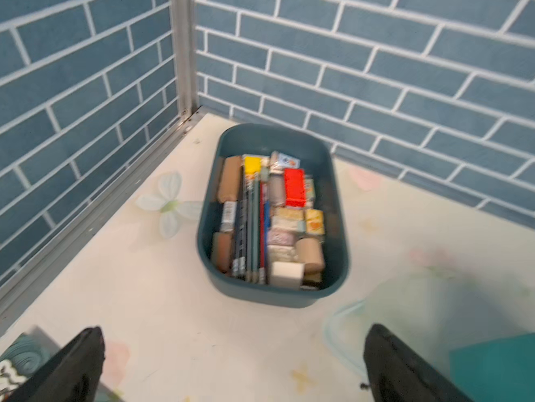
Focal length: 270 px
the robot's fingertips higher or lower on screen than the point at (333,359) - higher
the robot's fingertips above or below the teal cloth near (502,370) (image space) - above
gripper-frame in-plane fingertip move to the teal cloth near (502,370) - 0.226 m right, 0.149 m down
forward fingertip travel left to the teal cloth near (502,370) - 0.071 m
